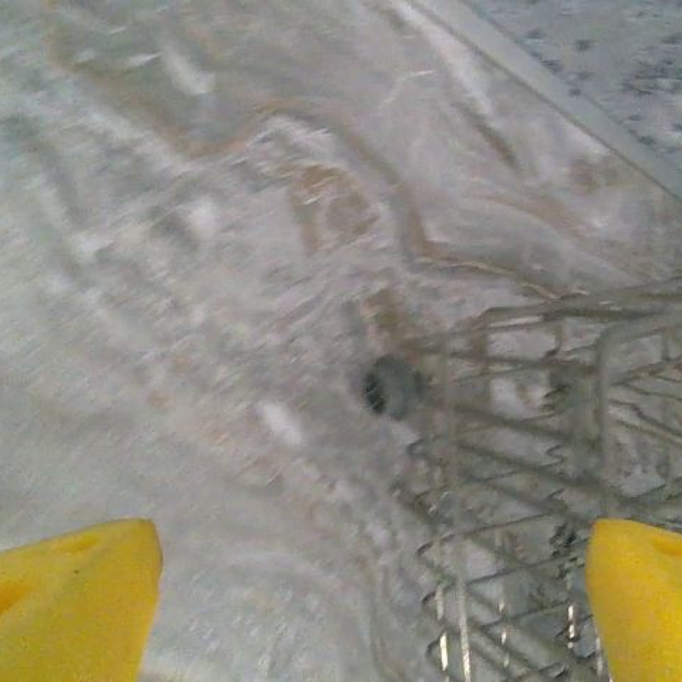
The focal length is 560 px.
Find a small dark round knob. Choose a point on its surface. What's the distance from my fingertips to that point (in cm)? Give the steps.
Where the fingertips would meet: pixel (372, 551), depth ≈ 9.3 cm
Small dark round knob: pixel (394, 388), depth ≈ 28.9 cm
Ahead = object depth - fingertip depth = 28.9 - 9.3 = 19.6 cm
Right of the fingertips ≈ 1.4 cm
Down from the fingertips ≈ -1.1 cm
Distance = √(ahead² + right² + down²) = √(19.6² + 1.4² + (-1.1)²) = 19.7 cm
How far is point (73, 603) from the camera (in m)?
0.07
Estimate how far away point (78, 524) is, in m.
0.25
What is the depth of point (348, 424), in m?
0.32
